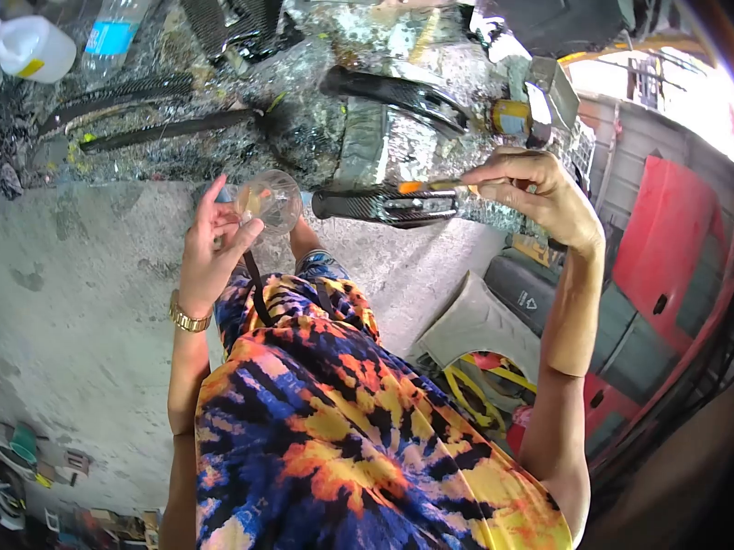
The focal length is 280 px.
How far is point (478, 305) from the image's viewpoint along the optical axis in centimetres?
201.2

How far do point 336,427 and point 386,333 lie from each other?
5.939ft

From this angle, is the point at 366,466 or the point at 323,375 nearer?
the point at 366,466

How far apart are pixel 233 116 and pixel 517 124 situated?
651 mm

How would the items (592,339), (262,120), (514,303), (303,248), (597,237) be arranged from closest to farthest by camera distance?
(597,237) < (592,339) < (262,120) < (303,248) < (514,303)

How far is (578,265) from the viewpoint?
0.23 meters

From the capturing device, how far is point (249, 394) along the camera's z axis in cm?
24.2

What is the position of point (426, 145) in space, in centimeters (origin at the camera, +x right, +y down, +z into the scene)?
(9.2, -18.9, 37.9)

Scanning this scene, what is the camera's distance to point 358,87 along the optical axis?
327 millimetres

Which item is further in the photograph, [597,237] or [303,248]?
[303,248]

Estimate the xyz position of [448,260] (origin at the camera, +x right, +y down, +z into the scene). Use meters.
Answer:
(0.591, -0.106, 1.981)

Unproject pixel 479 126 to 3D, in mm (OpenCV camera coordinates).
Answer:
(312, -390, 636)

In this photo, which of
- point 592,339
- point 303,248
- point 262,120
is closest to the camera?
point 592,339

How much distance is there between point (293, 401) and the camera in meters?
0.25

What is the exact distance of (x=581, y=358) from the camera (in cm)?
26.5

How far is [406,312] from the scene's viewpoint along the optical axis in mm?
1977

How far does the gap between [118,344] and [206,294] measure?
4.112 feet

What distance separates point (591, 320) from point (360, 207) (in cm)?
33.2

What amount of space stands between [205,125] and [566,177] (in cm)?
47.2

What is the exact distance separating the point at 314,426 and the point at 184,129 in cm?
44.0

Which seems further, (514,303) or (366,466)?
(514,303)

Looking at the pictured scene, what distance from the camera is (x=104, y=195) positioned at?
2.322 ft

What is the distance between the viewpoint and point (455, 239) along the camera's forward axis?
190.4 centimetres
